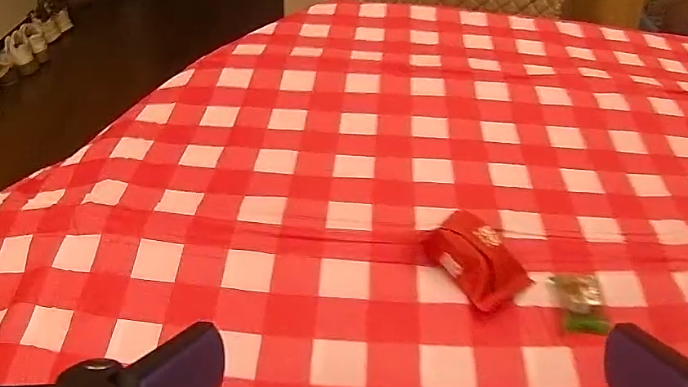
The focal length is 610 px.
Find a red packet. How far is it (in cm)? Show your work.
Location: (465, 244)
Endpoints: (445, 220), (507, 300)
Span in pixels = sqrt((507 - 445)**2 + (300 - 220)**2) = 101 px
Physical span ~ 5.7 cm
Distance = focal length * physical span / span in pixels = 610 * 5.7 / 101 = 34.4 cm
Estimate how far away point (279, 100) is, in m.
0.483
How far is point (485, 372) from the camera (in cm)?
29.9
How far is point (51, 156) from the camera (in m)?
1.598
